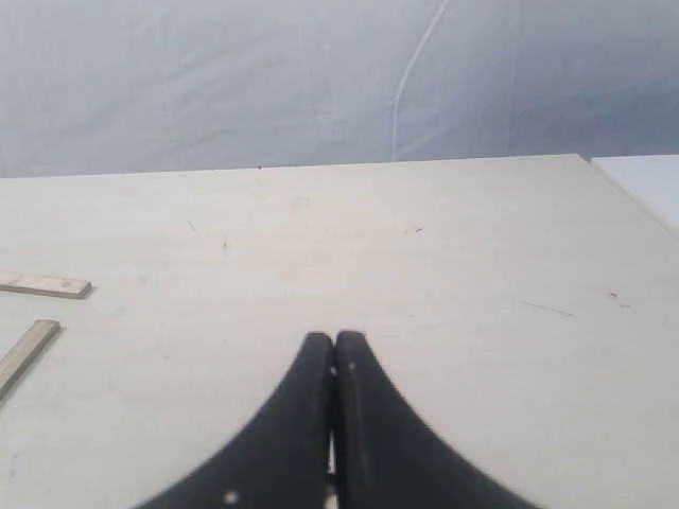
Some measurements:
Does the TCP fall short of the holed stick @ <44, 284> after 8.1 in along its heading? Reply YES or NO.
YES
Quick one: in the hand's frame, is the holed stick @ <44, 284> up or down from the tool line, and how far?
down by 5.4 in
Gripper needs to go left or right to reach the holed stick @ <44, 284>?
left
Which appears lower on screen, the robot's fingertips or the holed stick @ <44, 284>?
the robot's fingertips
